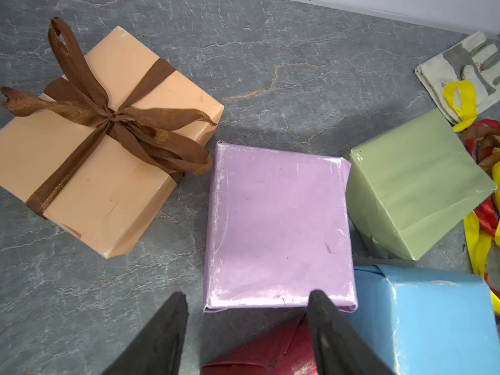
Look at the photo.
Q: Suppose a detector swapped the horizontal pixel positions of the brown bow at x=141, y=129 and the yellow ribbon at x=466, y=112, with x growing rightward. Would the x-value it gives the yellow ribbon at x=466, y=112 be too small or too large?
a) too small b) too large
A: a)
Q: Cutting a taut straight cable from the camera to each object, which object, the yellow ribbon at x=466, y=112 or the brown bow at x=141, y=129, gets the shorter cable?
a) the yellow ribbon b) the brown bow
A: b)
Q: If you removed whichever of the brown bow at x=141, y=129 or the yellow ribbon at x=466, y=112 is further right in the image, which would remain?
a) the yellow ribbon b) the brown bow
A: b)
